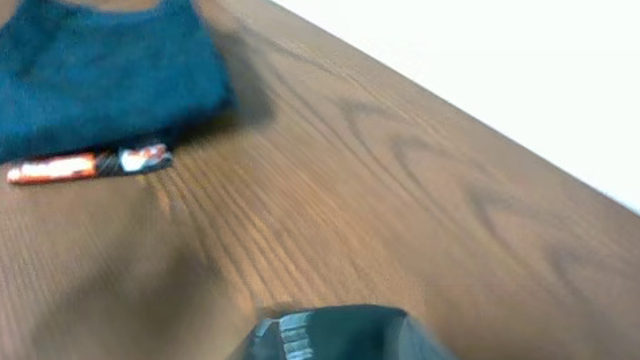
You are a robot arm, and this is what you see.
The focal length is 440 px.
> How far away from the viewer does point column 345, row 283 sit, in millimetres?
396 mm, roughly.
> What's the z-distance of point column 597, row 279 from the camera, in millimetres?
It's roughly 375 mm from the lens.
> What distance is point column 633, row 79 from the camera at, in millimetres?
The camera is 363 mm from point column 633, row 79.
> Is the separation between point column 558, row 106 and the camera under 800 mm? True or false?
True.
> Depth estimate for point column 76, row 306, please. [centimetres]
Roughly 40.8 cm.
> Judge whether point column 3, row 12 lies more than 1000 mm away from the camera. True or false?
False.
